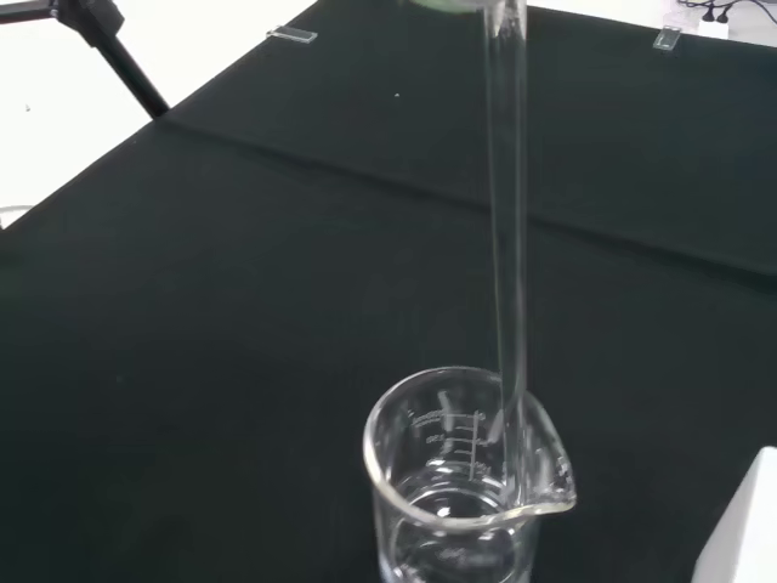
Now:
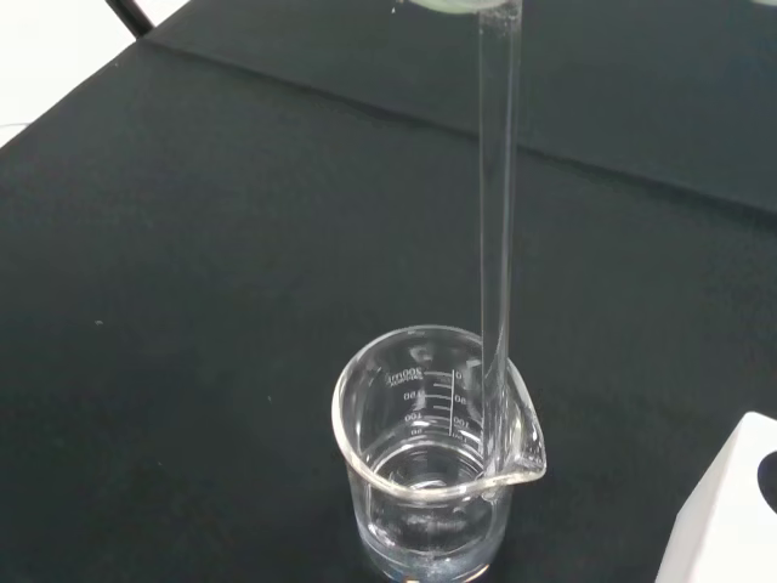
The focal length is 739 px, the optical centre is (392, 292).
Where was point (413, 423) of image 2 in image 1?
[436, 468]
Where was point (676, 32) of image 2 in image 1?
[662, 110]
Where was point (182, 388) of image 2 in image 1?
[202, 443]
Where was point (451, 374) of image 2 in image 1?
[473, 416]
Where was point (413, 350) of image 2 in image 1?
[440, 391]
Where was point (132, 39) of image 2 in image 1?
[149, 119]
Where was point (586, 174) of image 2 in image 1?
[587, 237]
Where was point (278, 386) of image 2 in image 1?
[297, 440]
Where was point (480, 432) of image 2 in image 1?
[501, 477]
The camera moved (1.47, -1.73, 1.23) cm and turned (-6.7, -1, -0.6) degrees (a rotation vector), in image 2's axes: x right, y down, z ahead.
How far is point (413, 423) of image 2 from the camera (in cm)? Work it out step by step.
In image 1: (436, 468)
Lens distortion: small
With the camera's turn undone = (436, 468) rotated by (6.7, 1, 0.6) degrees = (447, 379)
Shift in y = 379 - 423 = -44 px
Pixels from centre = 379 - 292 = 87 px
Depth = (focal length * move down - pixels from centre * move ahead) / shift = (739 * (-1.73) - 87 * 1.23) / (-44) = (-1278.47 - 107.01) / (-44) = -1385.48 / (-44) = 31.5 cm
